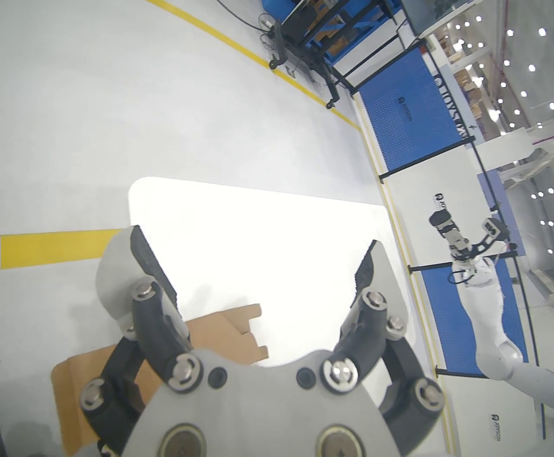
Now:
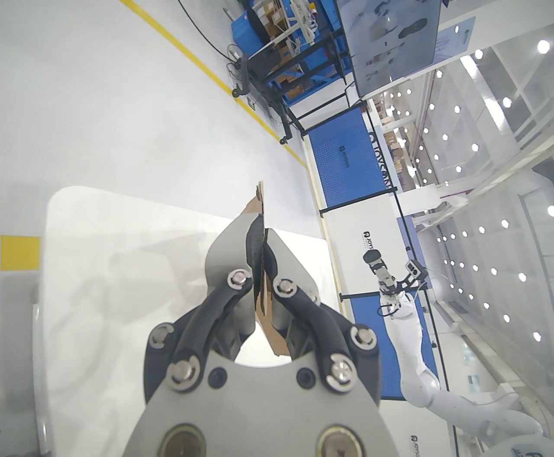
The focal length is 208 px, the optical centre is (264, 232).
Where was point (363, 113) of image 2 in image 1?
[424, 54]
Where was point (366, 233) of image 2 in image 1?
[438, 196]
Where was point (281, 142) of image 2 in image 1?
[328, 106]
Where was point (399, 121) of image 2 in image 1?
[472, 56]
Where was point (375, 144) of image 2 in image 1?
[442, 89]
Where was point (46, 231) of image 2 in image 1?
[130, 215]
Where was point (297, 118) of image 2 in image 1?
[343, 76]
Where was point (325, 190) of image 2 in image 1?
[384, 152]
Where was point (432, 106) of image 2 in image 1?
[510, 32]
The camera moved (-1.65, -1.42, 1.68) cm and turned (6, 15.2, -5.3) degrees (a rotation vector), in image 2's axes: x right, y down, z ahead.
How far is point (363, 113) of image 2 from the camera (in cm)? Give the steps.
Match in image 1: (424, 54)
Lens distortion: too large to triangulate
Depth by eye ≈ 337.7 cm
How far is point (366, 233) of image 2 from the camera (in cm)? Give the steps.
Match in image 1: (438, 196)
Lens distortion: too large to triangulate
Depth by eye ≈ 321.1 cm
